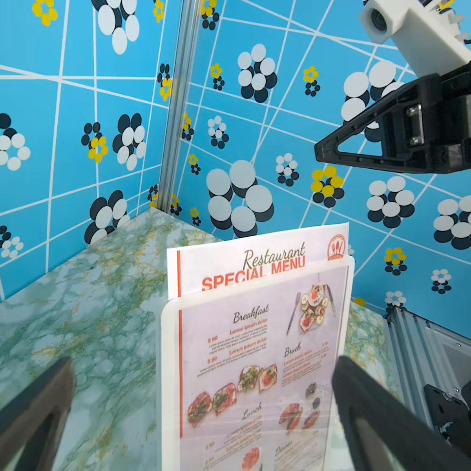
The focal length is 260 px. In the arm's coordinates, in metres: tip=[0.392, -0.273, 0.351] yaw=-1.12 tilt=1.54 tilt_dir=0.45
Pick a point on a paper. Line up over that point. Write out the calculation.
Paper: pixel (205, 267)
Where the gripper would land: below the image
Error right in the image ≈ 0.010 m
Error up in the image ≈ 0.093 m
Image right, in the arm's axes = (cos(yaw), sin(yaw)) = (cos(-1.12), sin(-1.12)) = (0.436, -0.900)
Image up, in the arm's axes = (-sin(yaw), cos(yaw)) = (0.900, 0.436)
Move = error right × image right + error up × image up = 0.010 × (0.436, -0.900) + 0.093 × (0.900, 0.436) = (0.088, 0.032) m
New position = tip + move = (0.392, -0.273) + (0.088, 0.032) = (0.480, -0.241) m
Length of the move = √(0.088² + 0.032²) = 0.094 m
Lined up before the move (within 0.02 m)? 0.094 ≥ 0.02, so no
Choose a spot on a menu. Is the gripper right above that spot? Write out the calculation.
Menu: pixel (252, 337)
Where the gripper would land: below the image
Error right in the image ≈ 0.065 m
Error up in the image ≈ 0.095 m
Image right, in the arm's axes = (cos(yaw), sin(yaw)) = (cos(-1.12), sin(-1.12)) = (0.436, -0.900)
Image up, in the arm's axes = (-sin(yaw), cos(yaw)) = (0.900, 0.436)
Move = error right × image right + error up × image up = 0.065 × (0.436, -0.900) + 0.095 × (0.900, 0.436) = (0.114, -0.017) m
New position = tip + move = (0.392, -0.273) + (0.114, -0.017) = (0.506, -0.290) m
Length of the move = √(0.114² + (-0.017)²) = 0.115 m
Lined up (within 0.02 m)? 0.115 ≥ 0.02, so no
